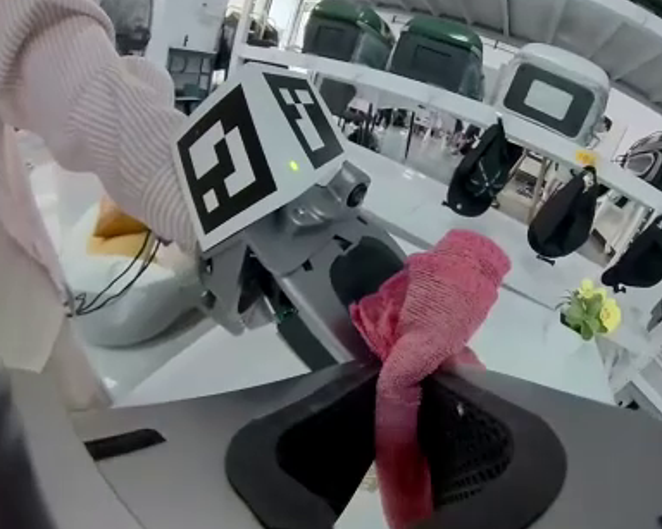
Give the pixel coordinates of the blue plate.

No blue plate visible.

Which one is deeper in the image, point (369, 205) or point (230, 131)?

point (369, 205)

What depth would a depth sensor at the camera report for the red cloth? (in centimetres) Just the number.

9.4

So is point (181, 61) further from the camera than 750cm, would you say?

No.

